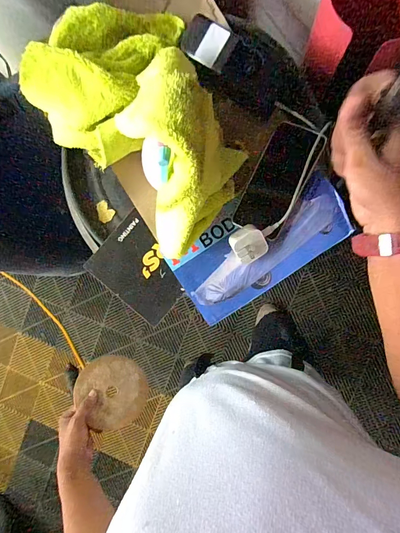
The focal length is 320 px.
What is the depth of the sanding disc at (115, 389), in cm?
66.8
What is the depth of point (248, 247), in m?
0.467
